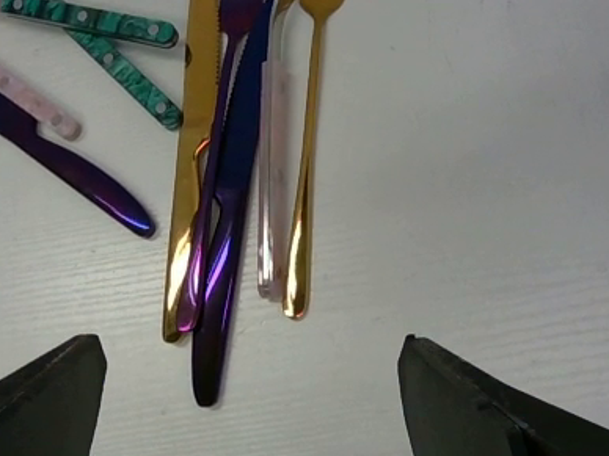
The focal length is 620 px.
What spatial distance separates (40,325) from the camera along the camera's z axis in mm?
304

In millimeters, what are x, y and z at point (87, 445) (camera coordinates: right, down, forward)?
(-48, 49, 131)

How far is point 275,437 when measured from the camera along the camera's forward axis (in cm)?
26.9

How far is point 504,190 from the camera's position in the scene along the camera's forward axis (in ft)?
0.912

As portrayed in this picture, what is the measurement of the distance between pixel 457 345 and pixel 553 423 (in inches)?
7.05

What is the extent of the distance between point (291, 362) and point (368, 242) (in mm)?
64

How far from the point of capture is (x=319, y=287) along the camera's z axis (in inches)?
11.10

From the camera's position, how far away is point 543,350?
10.18 inches

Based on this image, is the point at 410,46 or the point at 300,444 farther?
the point at 410,46

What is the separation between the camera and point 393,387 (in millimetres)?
265

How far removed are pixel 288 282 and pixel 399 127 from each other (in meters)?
0.088

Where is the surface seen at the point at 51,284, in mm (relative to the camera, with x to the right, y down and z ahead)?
(-131, 29, 308)

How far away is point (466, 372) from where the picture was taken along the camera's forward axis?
115 millimetres

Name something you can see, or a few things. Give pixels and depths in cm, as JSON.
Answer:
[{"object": "purple knife", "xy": [35, 143], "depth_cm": 32.6}, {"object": "gold knife", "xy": [193, 126], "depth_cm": 31.1}, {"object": "dark blue knife", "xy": [229, 204], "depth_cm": 29.5}, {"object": "gold fork", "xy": [314, 79], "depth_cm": 30.5}]

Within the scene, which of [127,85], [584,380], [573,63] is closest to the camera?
[584,380]

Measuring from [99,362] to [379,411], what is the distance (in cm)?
15.3

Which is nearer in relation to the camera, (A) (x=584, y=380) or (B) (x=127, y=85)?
(A) (x=584, y=380)

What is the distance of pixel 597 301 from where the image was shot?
0.852 feet
